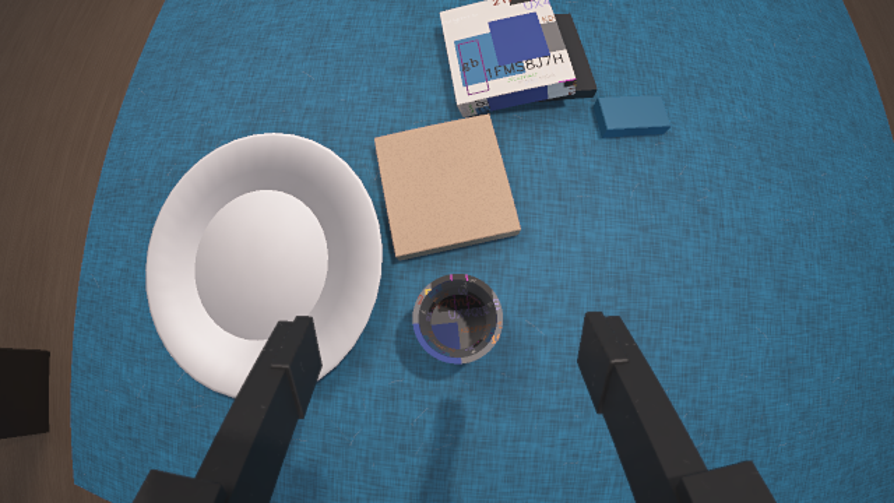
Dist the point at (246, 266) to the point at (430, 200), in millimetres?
Around 192 mm
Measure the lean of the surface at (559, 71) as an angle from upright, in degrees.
Around 78 degrees
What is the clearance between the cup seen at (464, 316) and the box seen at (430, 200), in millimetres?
Around 36 mm
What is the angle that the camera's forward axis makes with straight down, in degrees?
Around 11 degrees
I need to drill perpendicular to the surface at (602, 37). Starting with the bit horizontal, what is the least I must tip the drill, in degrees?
Around 90 degrees
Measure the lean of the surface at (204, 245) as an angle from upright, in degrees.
Around 88 degrees
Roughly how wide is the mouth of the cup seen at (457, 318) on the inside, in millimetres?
Around 57 mm
